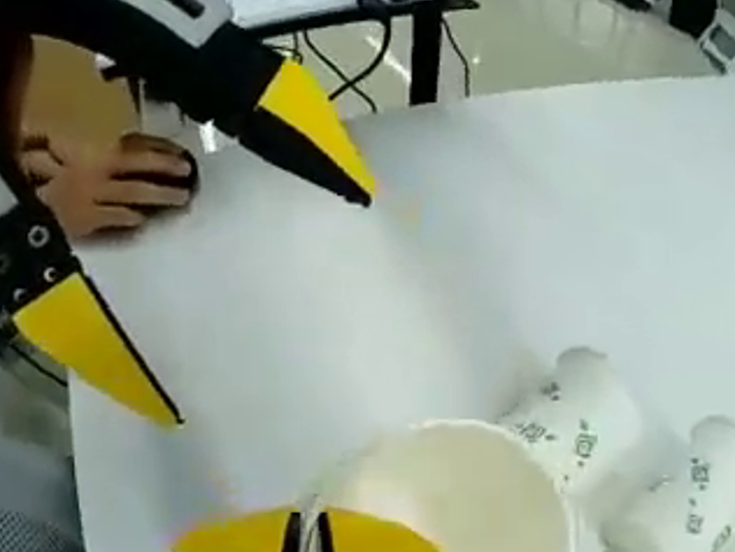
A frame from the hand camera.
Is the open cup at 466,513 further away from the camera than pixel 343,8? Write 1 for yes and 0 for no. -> 0
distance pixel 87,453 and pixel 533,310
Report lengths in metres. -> 0.303 metres
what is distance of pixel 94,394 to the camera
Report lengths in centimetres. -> 26.6 centimetres
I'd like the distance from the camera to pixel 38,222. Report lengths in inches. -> 3.8 inches
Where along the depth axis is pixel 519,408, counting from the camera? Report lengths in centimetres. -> 23.0 centimetres
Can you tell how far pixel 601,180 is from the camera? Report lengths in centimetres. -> 42.7 centimetres
